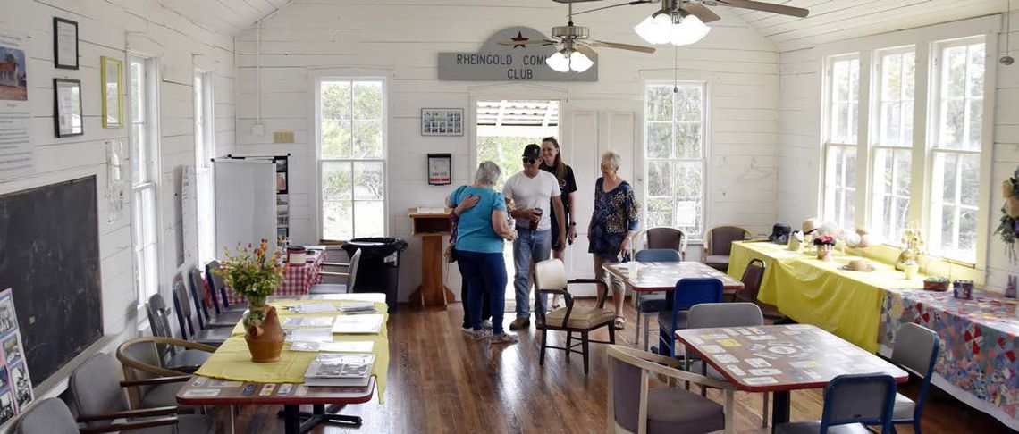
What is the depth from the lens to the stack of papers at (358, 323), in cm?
547.7
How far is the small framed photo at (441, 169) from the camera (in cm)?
1028.1
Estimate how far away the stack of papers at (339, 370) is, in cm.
448.0
